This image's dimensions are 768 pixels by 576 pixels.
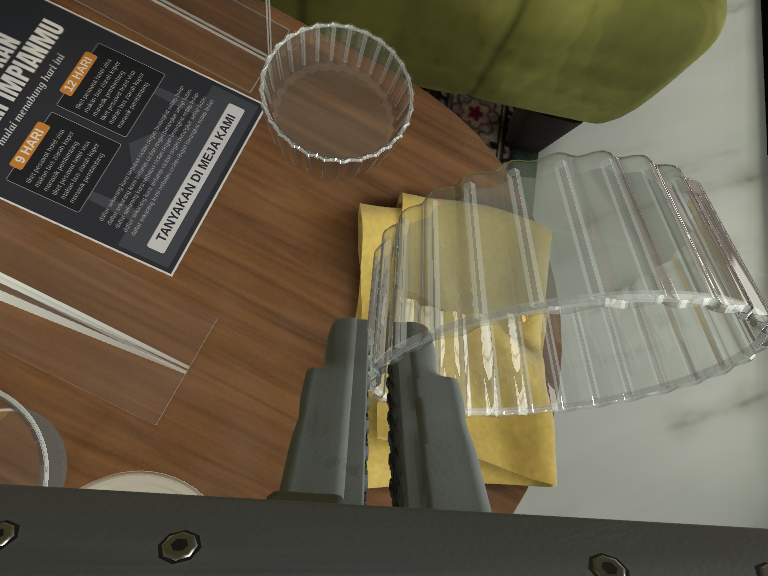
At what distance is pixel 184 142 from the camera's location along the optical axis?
0.392m

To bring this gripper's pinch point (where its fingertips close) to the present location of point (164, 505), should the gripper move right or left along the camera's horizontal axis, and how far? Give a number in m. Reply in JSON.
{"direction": "left", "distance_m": 0.026}

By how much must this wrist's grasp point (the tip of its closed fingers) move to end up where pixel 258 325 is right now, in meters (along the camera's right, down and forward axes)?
(-0.081, 0.007, 0.211)

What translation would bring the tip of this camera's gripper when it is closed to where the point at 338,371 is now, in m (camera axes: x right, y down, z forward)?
(-0.009, 0.001, -0.034)

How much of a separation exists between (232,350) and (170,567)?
0.314 m

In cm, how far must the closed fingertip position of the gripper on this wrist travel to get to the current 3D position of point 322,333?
22.1

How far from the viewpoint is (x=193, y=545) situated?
0.065 metres

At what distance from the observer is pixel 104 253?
367 mm

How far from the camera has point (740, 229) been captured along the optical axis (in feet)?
3.252

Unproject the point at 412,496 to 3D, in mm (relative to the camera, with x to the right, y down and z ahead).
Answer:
(5, 35, 95)

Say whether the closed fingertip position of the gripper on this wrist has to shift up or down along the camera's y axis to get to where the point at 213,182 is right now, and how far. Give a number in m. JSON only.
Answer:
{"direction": "up", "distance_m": 0.090}

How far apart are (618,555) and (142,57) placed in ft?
1.415

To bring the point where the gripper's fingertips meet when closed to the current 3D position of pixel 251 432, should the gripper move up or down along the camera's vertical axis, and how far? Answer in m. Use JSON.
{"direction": "down", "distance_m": 0.073}

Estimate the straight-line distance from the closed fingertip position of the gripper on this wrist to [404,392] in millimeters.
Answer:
39

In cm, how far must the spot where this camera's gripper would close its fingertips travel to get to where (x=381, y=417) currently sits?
20.5

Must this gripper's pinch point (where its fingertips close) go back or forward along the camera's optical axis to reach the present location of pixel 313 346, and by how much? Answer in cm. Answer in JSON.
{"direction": "forward", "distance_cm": 21.4}

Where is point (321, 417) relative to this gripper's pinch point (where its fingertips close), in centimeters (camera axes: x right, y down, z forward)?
(-1.1, 0.8, -5.0)

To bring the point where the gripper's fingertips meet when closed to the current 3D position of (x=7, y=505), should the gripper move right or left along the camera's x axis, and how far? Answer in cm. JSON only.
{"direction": "left", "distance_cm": 4.4}

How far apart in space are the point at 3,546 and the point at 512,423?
335mm

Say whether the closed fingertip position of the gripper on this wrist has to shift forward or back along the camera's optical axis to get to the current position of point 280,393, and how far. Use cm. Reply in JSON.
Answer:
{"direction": "forward", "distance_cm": 20.4}
